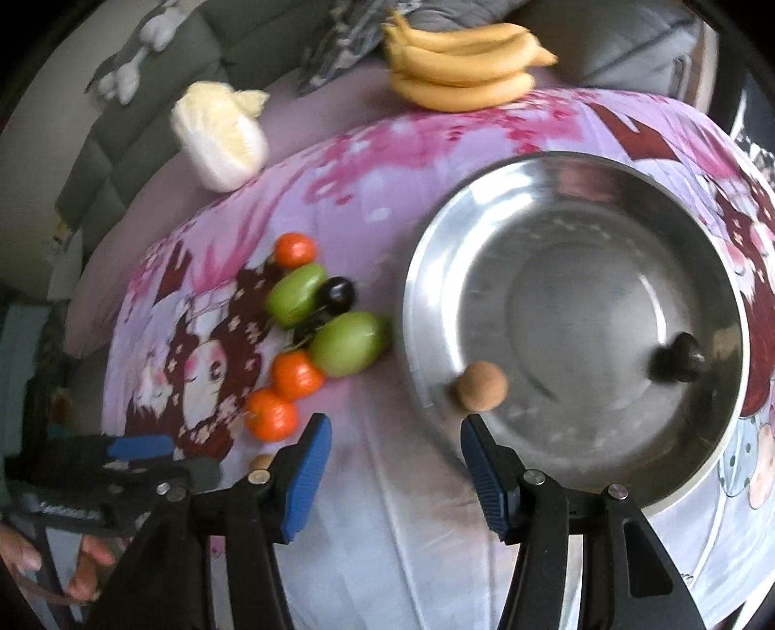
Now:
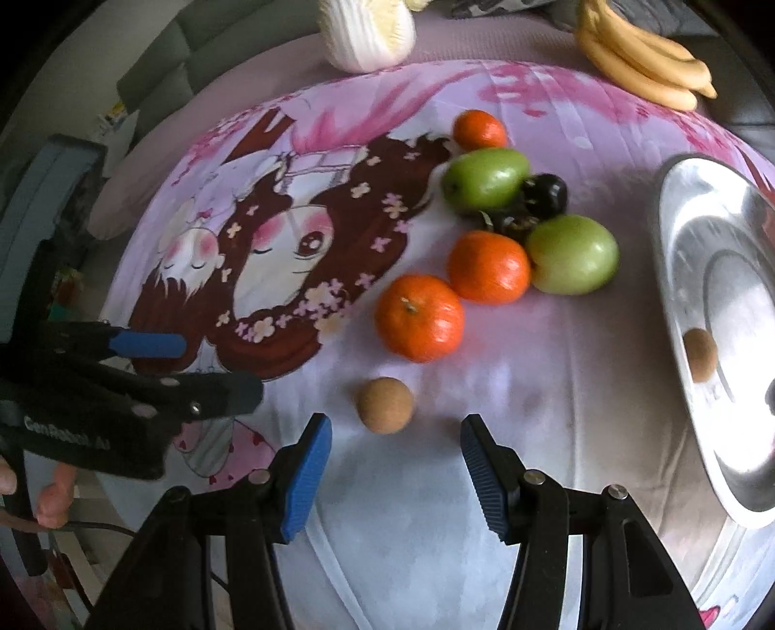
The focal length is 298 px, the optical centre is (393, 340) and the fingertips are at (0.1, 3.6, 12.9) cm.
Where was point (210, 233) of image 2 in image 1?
[158, 369]
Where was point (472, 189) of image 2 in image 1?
[281, 315]
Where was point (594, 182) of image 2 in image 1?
[382, 258]
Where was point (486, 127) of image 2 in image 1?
[293, 249]
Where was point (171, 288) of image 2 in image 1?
[145, 413]
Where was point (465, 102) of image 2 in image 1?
[293, 212]
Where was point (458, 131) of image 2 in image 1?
[277, 258]
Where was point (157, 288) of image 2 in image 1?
[136, 414]
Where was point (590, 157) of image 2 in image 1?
[383, 229]
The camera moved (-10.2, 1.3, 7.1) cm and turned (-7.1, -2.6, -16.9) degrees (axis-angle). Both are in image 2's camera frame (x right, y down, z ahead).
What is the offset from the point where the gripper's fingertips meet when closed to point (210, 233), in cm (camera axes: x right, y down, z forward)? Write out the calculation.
Same point in image 1: (158, 369)
Lens distortion: too large to triangulate
Estimated depth: about 21.5 cm
Right of the camera: about -16.2 cm
Down from the camera: about -9.5 cm
Offset = (right, down, depth) - fingertips = (-16.2, -9.5, 21.5) - (0.1, 3.6, 12.9) = (-16.3, -13.1, 8.6) cm
Between the fingers? no
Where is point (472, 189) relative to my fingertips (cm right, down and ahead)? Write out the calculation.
Same point in image 1: (281, 315)
Lens distortion: too large to triangulate
Estimated depth: about 13.5 cm
Right of the camera: about 4.1 cm
Down from the camera: about -7.8 cm
Offset = (right, down, depth) - fingertips = (4.1, -7.8, 13.5) - (0.1, 3.6, 12.9) = (4.0, -11.4, 0.6) cm
Between the fingers? no
